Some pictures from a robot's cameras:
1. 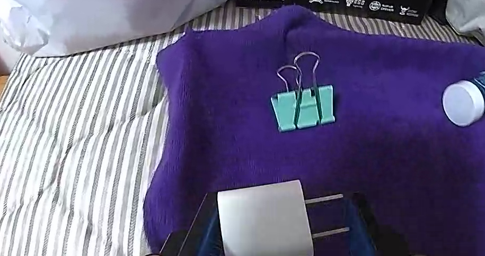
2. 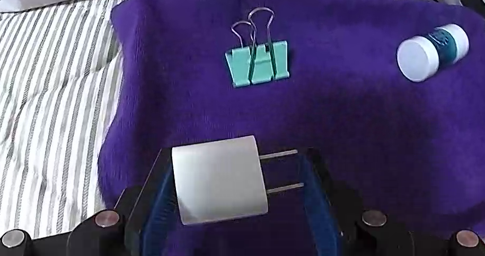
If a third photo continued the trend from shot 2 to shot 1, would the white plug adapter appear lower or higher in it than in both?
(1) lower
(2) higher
(1) lower
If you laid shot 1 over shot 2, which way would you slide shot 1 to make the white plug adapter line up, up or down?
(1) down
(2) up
(2) up
